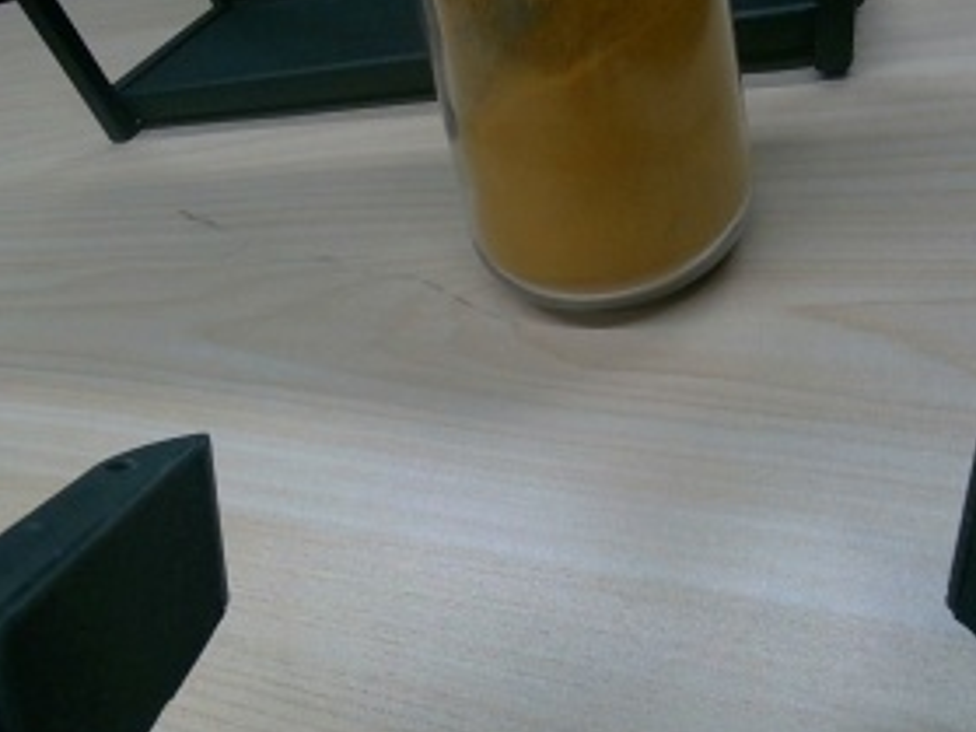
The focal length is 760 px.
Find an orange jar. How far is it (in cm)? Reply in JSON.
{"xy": [596, 145], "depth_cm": 21.8}
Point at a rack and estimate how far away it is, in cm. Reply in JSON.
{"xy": [281, 57], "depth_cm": 43.0}
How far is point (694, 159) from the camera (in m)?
0.229
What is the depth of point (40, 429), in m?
0.290
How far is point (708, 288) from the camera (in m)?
0.256
